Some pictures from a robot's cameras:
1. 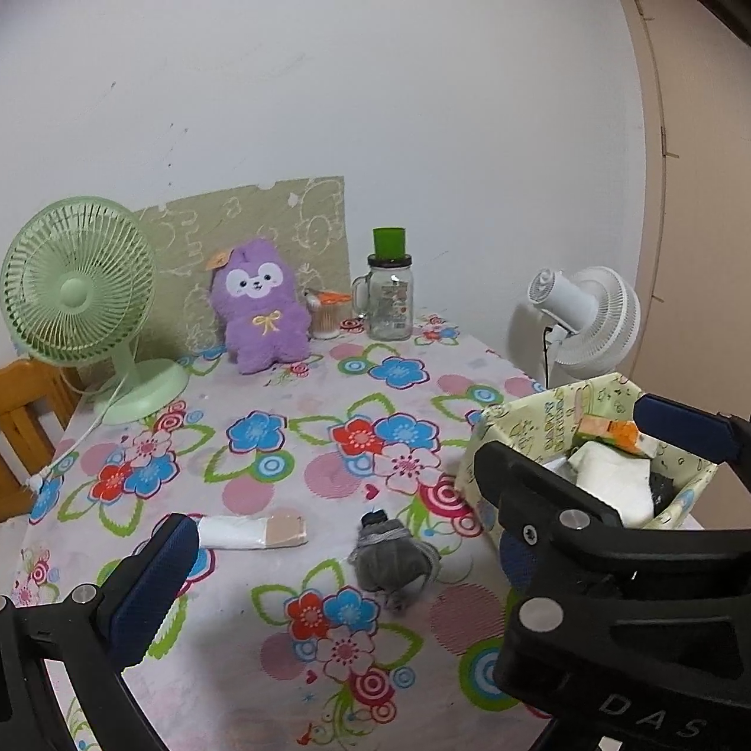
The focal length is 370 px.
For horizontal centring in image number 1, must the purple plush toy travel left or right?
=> right
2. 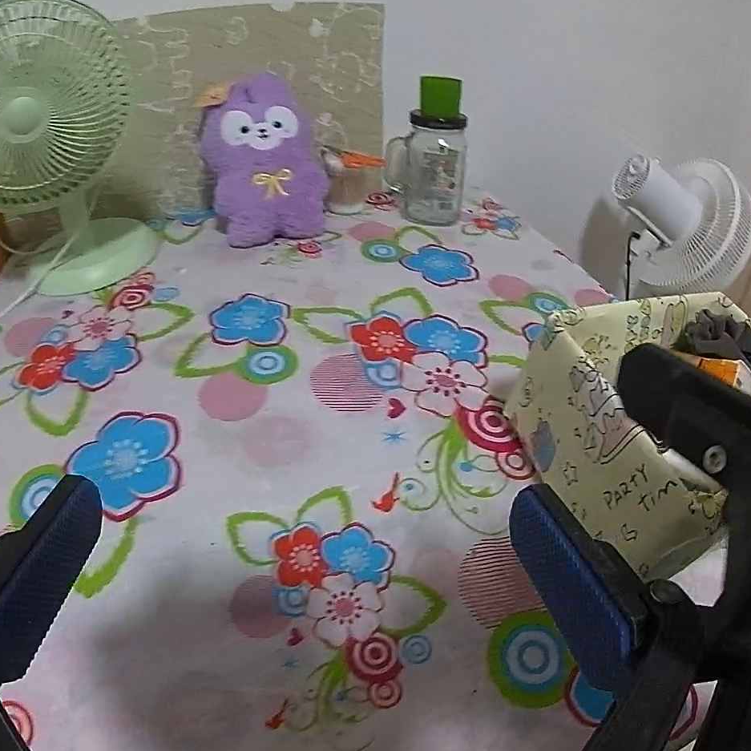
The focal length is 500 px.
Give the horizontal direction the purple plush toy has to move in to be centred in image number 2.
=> right
